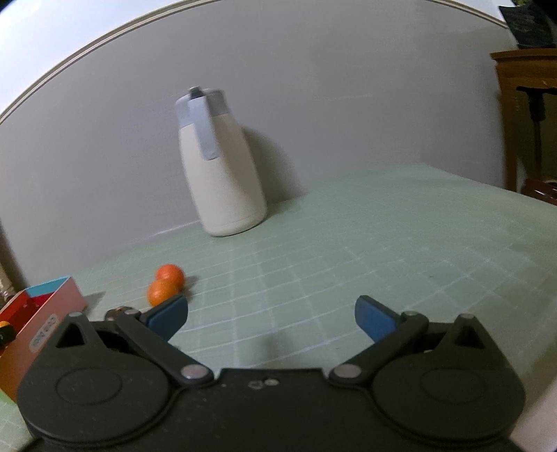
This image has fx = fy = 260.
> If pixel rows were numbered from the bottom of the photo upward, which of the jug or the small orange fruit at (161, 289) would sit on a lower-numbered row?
the small orange fruit
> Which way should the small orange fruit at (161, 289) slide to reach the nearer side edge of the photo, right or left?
left
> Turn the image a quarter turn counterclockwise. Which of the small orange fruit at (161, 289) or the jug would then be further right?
the small orange fruit
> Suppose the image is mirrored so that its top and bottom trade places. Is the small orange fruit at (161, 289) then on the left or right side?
left
